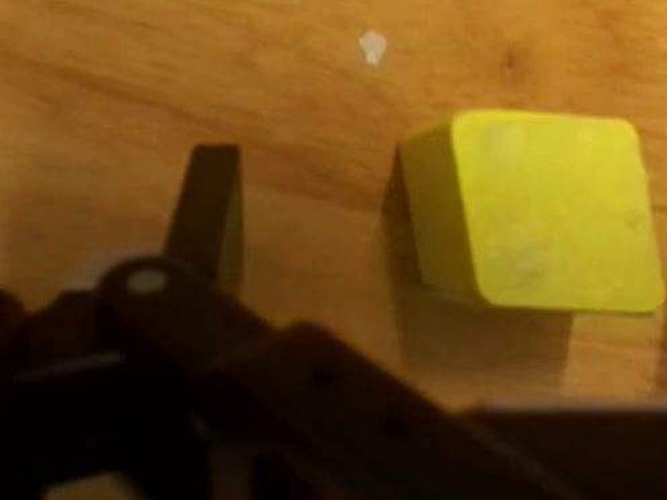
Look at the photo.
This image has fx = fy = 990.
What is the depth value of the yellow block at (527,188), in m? approx. 0.165 metres
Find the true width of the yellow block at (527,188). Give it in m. approx. 0.042 metres
